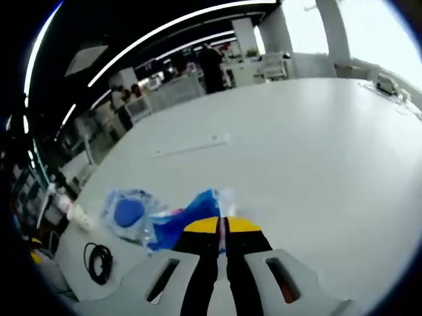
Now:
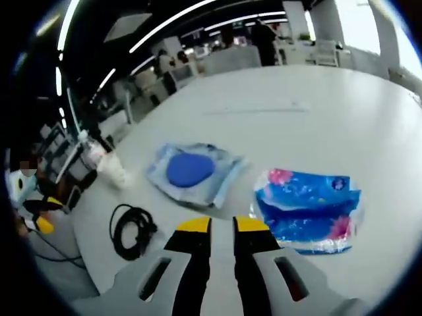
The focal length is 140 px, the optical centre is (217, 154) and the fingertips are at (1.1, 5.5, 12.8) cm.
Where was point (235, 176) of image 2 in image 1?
[154, 216]
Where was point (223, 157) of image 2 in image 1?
[148, 201]
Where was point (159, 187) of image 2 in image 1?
[111, 228]
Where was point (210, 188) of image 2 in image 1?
[141, 227]
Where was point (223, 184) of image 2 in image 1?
[148, 222]
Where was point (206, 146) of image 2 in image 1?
[139, 192]
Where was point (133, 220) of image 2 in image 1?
[98, 254]
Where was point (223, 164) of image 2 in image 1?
[149, 207]
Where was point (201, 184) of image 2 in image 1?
[136, 224]
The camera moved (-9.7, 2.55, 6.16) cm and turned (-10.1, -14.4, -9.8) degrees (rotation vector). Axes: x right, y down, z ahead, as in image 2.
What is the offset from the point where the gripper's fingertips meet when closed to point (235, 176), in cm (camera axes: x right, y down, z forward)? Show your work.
Match in image 1: (154, 216)
Lens distortion: too large to triangulate
Estimated depth ~ 22.0 cm
Right of the camera ~ 3.0 cm
Down from the camera ~ 3.5 cm
From the fingertips = (right, down, depth) - fingertips = (3.0, 3.5, 22.0) - (1.1, 5.5, 12.8) = (1.9, -2.0, 9.2) cm
Is that point where the fingertips would close? no
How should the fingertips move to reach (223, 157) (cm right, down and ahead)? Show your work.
Match in image 1: (148, 201)
Lens distortion: too large to triangulate
Estimated depth ~ 24.9 cm
Right of the camera = (x - centre x) * depth / focal length = (223 - 217) * 24.9 / 140 = 1.1 cm
Down from the camera = (y - centre y) * depth / focal length = (157 - 154) * 24.9 / 140 = 0.5 cm
From the fingertips = (right, down, depth) - fingertips = (1.1, 0.5, 24.9) - (1.1, 5.5, 12.8) = (0.0, -5.0, 12.1) cm
Is that point where the fingertips would close? no
